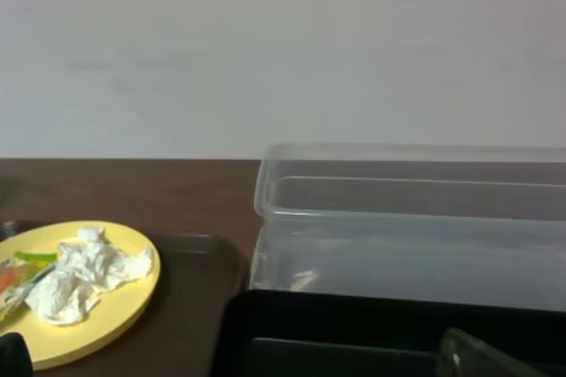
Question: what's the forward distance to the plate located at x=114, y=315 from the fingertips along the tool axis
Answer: 19.4 cm from the fingertips.

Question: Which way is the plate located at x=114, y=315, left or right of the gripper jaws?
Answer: My answer: left.

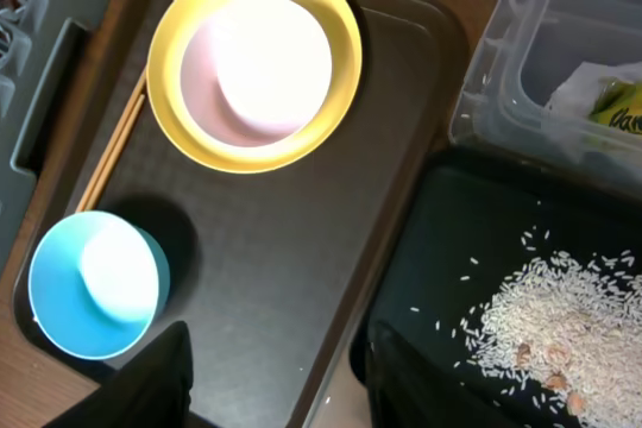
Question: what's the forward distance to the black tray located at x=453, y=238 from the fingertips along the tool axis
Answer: 19.7 cm from the fingertips.

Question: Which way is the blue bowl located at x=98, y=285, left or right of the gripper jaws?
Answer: My answer: left.

